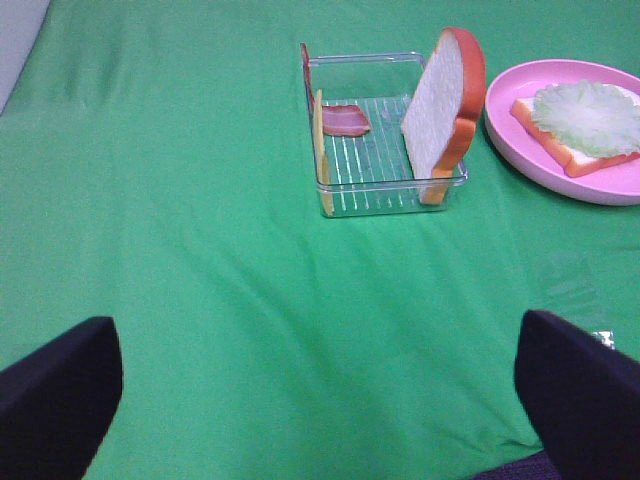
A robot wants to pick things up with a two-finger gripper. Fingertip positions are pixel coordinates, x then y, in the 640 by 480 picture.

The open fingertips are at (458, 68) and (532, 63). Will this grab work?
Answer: No

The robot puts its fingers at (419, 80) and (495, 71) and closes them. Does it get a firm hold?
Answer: Yes

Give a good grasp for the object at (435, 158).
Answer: [[304, 120], [328, 119]]

